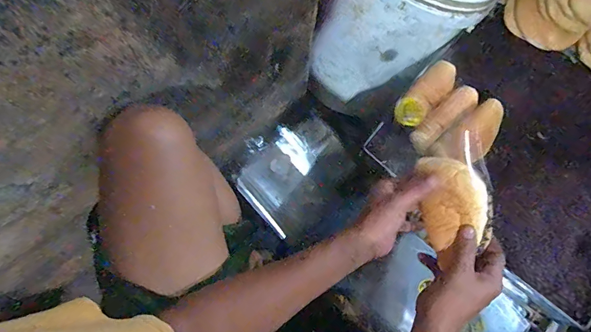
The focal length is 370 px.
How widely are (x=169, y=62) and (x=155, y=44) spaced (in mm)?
39

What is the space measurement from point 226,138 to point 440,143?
408mm

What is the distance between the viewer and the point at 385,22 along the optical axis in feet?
2.214

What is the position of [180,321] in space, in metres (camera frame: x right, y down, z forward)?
(-0.130, 0.176, 0.419)

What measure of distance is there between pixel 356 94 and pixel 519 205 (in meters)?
0.448

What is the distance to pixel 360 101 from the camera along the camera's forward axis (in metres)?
0.833

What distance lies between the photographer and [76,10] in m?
0.327

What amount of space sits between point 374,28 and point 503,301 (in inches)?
20.66

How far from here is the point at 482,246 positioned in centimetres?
45.5

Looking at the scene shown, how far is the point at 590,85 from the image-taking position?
721mm

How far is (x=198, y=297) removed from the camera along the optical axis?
439 mm

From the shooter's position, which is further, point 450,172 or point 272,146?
point 272,146

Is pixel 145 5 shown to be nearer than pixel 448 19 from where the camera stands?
Yes

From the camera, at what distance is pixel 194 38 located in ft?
1.529

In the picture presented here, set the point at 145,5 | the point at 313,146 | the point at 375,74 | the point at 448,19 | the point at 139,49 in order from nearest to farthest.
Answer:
the point at 145,5 → the point at 139,49 → the point at 448,19 → the point at 375,74 → the point at 313,146

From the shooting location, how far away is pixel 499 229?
85.1cm

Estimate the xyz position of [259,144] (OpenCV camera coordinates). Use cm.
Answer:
(-7.9, -4.7, 81.9)

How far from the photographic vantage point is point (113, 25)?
37.0cm

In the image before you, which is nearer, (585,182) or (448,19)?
(448,19)

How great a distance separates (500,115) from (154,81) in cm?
55.9

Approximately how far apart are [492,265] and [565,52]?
522 mm

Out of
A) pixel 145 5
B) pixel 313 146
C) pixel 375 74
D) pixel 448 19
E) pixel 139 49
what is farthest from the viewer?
pixel 313 146

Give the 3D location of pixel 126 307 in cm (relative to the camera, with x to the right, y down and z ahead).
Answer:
(-19.7, 16.5, 43.1)
